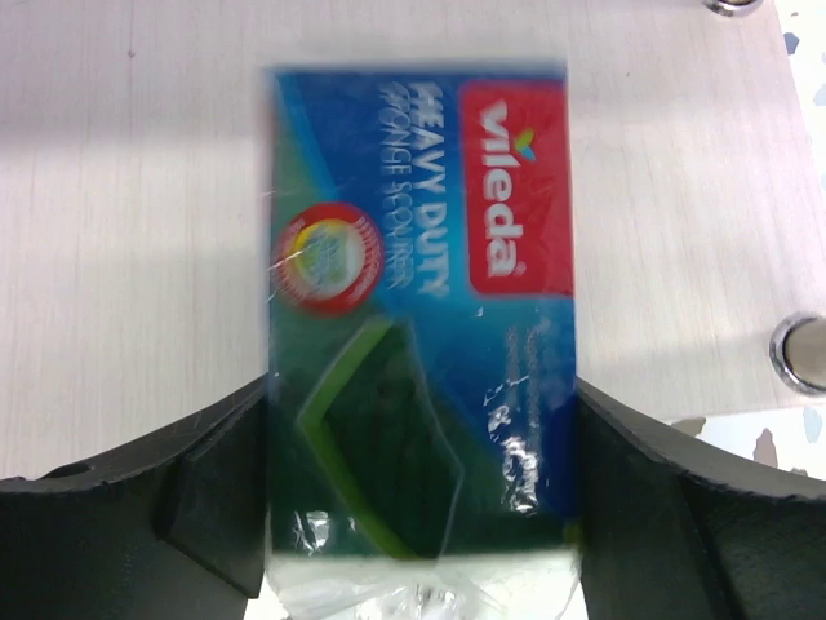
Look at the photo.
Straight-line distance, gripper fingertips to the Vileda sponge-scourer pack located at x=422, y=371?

1.5 inches

